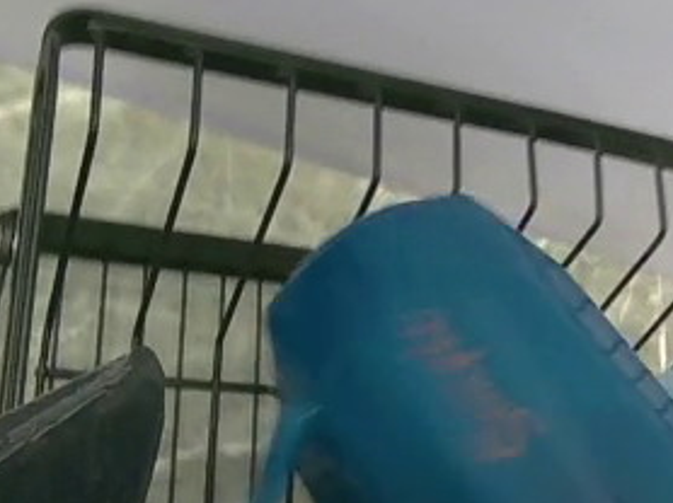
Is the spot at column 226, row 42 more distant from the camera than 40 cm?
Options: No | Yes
No
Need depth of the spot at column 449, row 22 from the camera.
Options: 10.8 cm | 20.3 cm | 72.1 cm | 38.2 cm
38.2 cm
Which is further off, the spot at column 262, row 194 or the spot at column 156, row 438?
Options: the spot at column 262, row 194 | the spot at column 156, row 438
the spot at column 262, row 194
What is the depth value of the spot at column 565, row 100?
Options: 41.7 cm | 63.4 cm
41.7 cm
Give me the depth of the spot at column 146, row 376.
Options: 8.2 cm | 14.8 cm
14.8 cm
